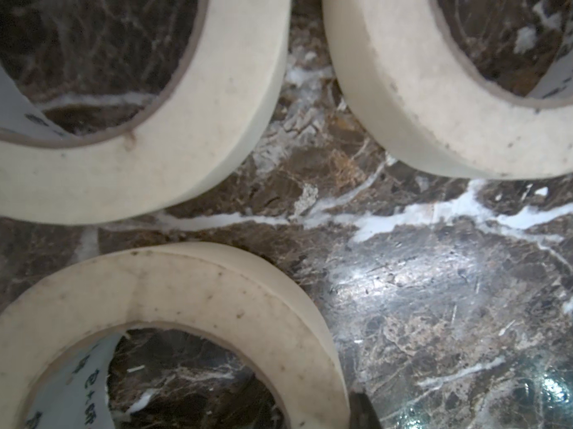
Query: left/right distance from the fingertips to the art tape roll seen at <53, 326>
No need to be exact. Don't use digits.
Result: sixty-nine millimetres to the left
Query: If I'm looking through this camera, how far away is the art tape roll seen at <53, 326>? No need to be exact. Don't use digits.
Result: seventy-three millimetres
